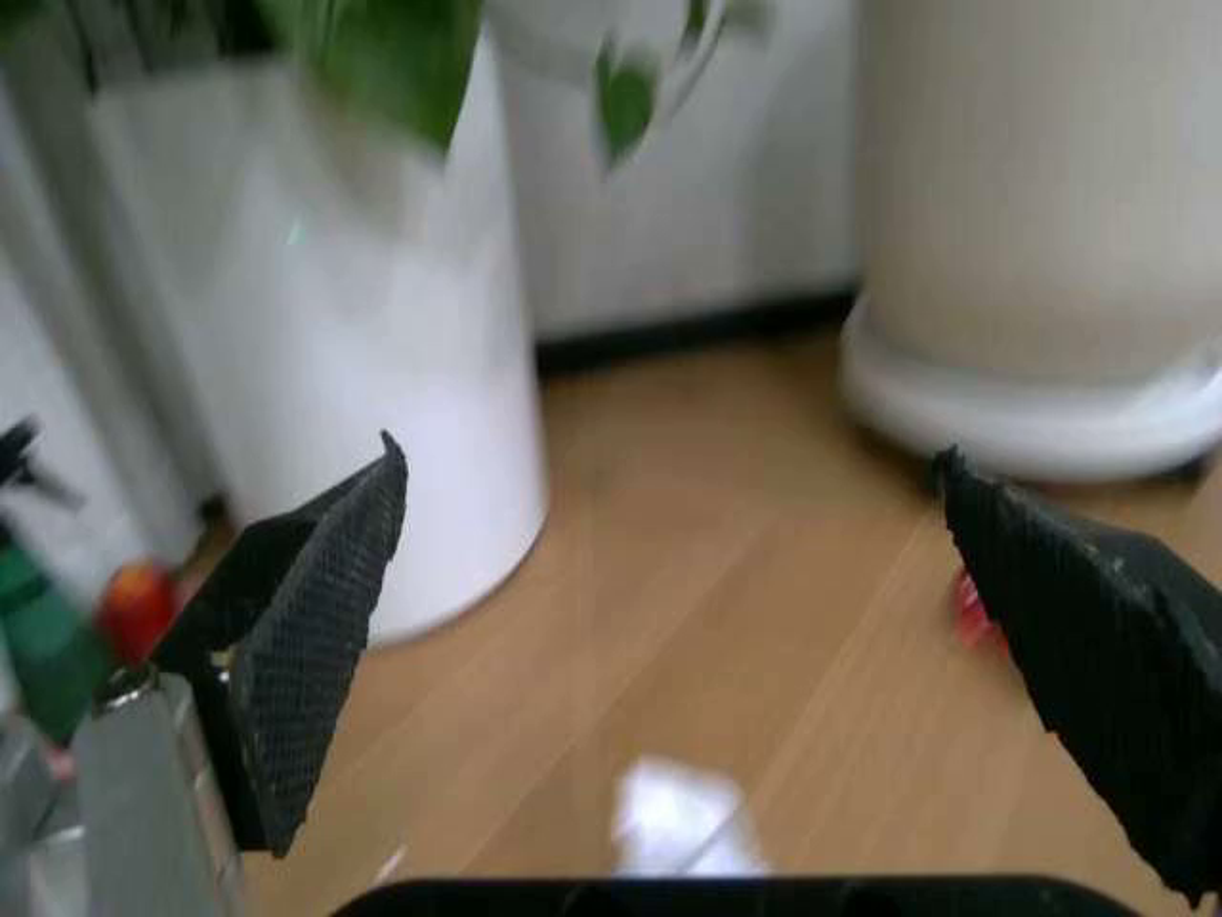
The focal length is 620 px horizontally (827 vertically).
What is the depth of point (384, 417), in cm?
54.0
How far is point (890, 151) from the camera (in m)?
0.657
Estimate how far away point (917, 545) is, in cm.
57.7
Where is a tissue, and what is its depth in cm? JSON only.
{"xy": [678, 812], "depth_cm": 43.5}
